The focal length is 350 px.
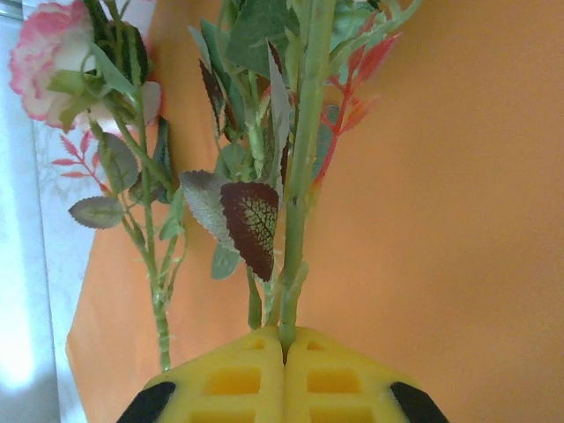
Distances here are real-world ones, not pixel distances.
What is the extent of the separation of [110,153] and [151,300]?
113 mm

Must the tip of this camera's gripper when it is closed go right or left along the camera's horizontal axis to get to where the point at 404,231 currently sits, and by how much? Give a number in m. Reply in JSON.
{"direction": "right", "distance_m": 0.038}

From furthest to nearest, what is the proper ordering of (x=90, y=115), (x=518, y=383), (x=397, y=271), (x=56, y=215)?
1. (x=56, y=215)
2. (x=90, y=115)
3. (x=397, y=271)
4. (x=518, y=383)

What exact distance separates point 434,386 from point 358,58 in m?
0.10

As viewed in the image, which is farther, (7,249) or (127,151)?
(7,249)

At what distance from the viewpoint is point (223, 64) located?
5.09 inches

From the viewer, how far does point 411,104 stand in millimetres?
103

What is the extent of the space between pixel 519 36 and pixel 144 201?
173 mm

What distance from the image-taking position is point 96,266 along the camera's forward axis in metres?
0.32

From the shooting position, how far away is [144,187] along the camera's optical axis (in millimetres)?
188

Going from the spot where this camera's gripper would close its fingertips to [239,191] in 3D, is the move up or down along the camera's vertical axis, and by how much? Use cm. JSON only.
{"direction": "up", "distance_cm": 4.1}

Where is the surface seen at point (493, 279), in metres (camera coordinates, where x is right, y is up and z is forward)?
(0.057, -0.018, 0.093)

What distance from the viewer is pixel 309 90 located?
74 millimetres

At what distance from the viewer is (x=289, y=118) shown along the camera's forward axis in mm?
82

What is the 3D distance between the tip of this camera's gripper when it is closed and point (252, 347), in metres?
0.02

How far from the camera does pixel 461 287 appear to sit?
99 millimetres

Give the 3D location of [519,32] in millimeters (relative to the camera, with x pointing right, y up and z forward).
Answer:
(58, 44, 83)

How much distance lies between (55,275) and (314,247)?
430 millimetres

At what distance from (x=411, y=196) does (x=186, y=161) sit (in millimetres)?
129

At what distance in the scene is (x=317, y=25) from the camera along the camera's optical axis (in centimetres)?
7.0

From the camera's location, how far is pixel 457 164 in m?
0.10

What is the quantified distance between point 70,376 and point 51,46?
0.43 metres

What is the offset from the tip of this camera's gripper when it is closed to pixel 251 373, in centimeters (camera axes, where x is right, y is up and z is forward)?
(-0.7, 0.4, -2.3)

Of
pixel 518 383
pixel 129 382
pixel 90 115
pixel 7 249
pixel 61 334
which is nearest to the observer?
pixel 518 383

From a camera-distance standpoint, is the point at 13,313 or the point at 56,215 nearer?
the point at 56,215

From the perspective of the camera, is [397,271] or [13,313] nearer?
[397,271]

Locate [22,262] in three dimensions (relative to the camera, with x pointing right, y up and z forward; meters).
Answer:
(-0.382, -0.070, 0.505)
